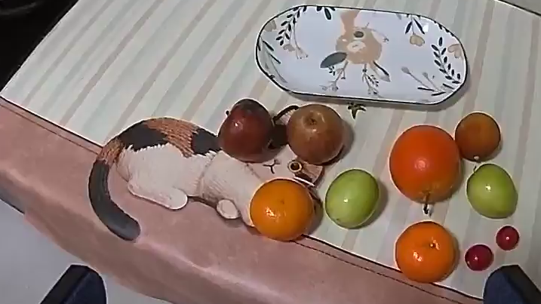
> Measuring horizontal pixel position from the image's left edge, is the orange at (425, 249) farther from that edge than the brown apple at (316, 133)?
yes
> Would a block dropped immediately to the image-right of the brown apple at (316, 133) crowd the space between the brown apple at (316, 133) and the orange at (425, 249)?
yes
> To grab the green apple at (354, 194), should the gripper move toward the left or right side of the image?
right
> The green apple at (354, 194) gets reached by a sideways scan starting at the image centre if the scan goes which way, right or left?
right
